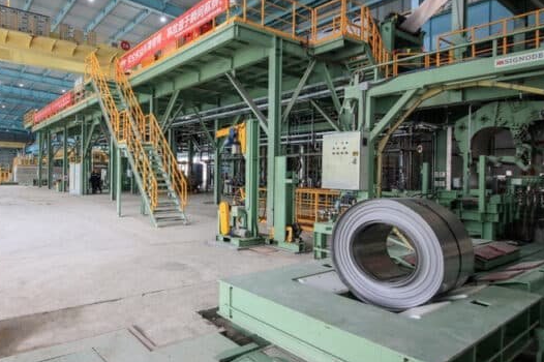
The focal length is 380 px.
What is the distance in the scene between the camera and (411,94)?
7731 mm

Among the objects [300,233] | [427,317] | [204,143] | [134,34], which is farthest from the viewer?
[204,143]

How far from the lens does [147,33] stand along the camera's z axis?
23.6 m

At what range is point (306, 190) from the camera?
9.99 m

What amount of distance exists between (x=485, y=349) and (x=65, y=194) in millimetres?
21599

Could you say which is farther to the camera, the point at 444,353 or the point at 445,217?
the point at 445,217

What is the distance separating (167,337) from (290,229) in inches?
195

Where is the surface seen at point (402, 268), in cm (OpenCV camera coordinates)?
(145, 102, 475)

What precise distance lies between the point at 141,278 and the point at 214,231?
468 cm

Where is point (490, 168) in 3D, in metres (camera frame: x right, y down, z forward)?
(9.72, -0.59, 19.37)

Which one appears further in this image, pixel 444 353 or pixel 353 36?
pixel 353 36

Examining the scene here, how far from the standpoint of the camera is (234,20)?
7866mm

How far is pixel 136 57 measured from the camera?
37.9 ft

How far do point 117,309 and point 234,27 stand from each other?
6.06 metres

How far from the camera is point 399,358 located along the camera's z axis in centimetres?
234

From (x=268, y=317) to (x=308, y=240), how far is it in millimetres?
5975

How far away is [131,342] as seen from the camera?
3.17m

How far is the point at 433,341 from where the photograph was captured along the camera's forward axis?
8.29ft

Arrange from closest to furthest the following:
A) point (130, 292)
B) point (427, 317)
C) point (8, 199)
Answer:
point (427, 317) < point (130, 292) < point (8, 199)

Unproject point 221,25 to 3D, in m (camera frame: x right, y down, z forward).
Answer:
(-1.16, -3.33, 8.12)

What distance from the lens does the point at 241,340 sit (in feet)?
11.6

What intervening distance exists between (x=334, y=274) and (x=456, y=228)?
1207 millimetres

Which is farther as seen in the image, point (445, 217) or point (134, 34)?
point (134, 34)
